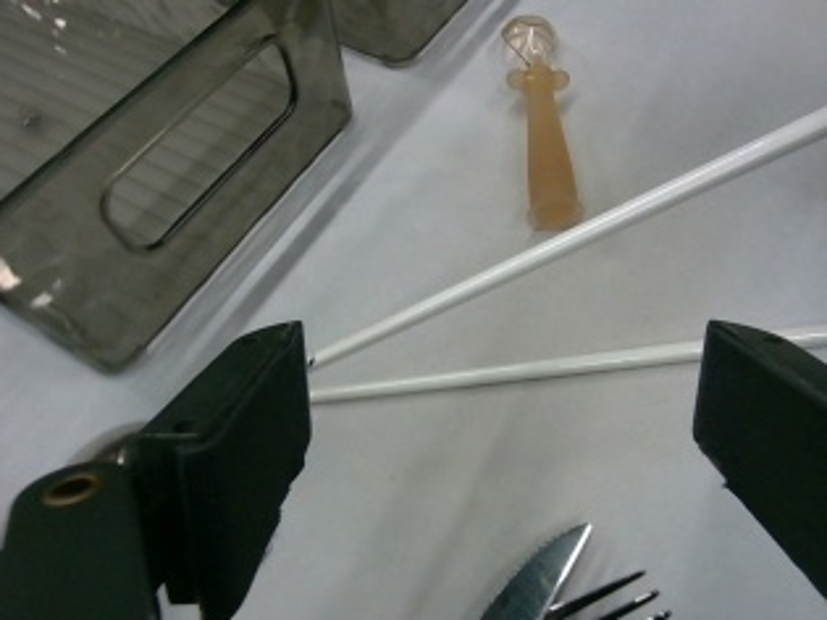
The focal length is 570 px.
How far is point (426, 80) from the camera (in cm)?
26.8
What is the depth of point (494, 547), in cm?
16.6
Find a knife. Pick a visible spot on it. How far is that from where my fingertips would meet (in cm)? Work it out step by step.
Where the fingertips would meet: pixel (507, 353), depth ≈ 11.4 cm
Knife: pixel (534, 584), depth ≈ 15.7 cm
Ahead = object depth - fingertip depth = 15.7 - 11.4 = 4.3 cm
Right of the fingertips ≈ 1.1 cm
Down from the fingertips ≈ 6.7 cm
Straight-line distance = √(ahead² + right² + down²) = √(4.3² + 1.1² + 6.7²) = 8.0 cm
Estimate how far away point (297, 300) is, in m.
0.210
